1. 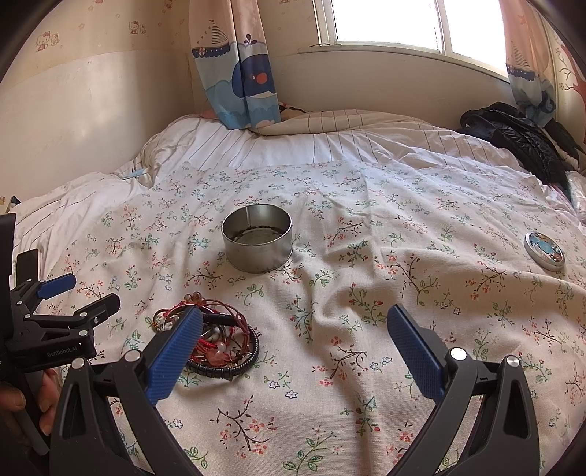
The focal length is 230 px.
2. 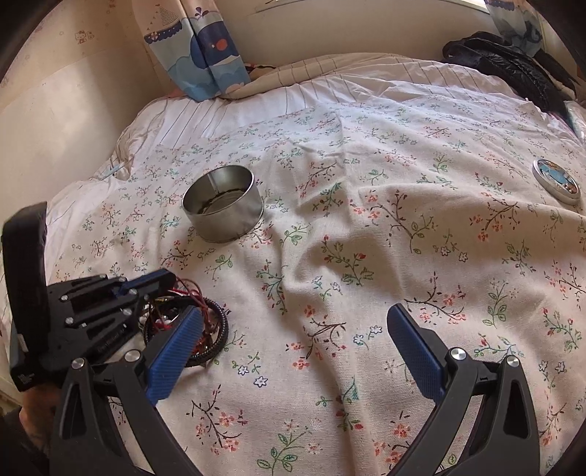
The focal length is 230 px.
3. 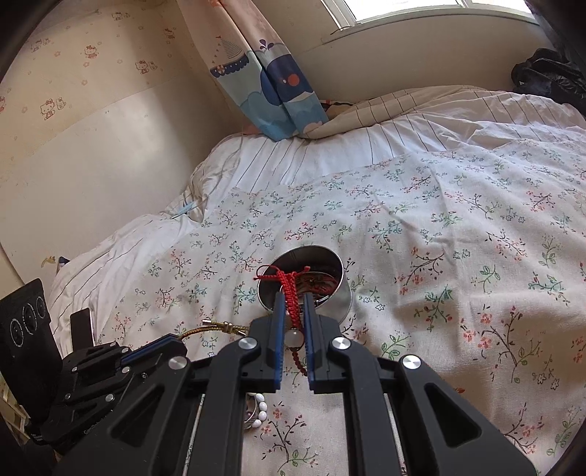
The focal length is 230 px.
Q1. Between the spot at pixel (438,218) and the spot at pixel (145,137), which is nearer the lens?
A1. The spot at pixel (438,218)

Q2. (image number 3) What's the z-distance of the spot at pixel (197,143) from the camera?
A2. 94.6 cm

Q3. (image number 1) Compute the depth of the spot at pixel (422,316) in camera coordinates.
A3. 20.3 cm

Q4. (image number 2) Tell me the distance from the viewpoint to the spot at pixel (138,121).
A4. 63.0 cm

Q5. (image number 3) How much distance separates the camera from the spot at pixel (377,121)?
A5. 66.3 cm

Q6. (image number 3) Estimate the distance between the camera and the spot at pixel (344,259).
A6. 29.0 cm

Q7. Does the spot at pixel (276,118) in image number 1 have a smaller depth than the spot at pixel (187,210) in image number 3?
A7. No

